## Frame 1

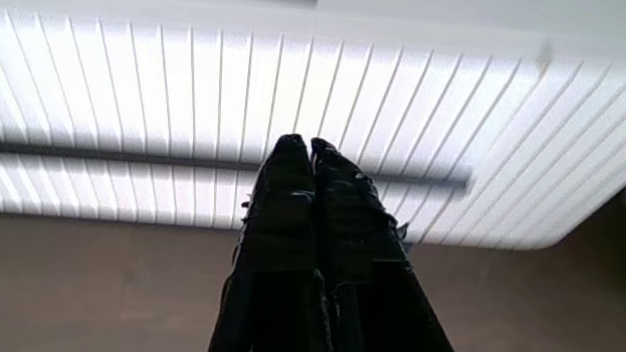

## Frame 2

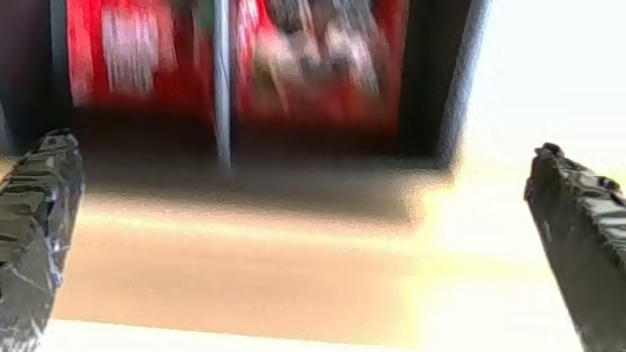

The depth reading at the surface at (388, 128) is 258 mm.
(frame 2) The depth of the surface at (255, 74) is 245 mm.
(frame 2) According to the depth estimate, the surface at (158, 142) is 251 mm from the camera.
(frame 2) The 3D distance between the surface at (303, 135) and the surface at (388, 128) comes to 33 mm.
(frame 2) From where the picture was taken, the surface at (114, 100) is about 254 mm away.
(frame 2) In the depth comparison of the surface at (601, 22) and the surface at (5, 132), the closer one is the surface at (5, 132).
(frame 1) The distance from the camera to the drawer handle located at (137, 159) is 579 mm.
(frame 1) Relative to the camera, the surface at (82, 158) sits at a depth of 573 mm.
